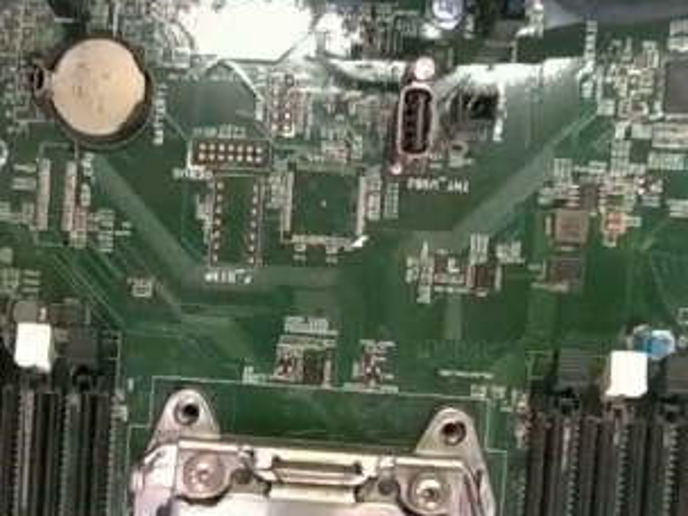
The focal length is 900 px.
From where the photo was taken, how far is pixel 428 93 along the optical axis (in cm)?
18.3

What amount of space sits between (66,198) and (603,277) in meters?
0.11

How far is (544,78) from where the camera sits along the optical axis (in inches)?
7.78

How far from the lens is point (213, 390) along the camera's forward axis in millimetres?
187

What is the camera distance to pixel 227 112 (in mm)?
193

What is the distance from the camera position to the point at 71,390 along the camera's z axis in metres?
0.18

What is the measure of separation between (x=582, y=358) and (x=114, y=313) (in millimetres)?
95

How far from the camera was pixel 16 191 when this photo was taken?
0.19 m

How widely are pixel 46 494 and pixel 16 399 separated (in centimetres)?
2.1

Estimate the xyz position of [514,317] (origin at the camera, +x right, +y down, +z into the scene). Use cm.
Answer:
(3.5, 1.3, 19.2)

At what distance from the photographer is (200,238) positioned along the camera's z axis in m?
0.19

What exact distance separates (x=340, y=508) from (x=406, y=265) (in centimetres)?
5.2

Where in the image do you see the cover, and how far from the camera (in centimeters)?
(304, 476), 18.1 centimeters

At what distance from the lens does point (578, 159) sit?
19.6 cm

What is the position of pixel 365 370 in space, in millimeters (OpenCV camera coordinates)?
(4, 24, 190)
